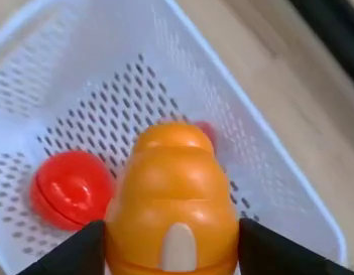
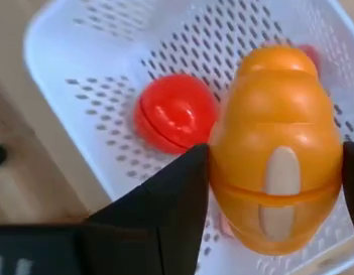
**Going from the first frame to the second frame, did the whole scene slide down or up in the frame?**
up

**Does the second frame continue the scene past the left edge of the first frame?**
yes

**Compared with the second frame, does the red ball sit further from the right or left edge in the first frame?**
right

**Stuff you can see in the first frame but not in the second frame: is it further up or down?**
up

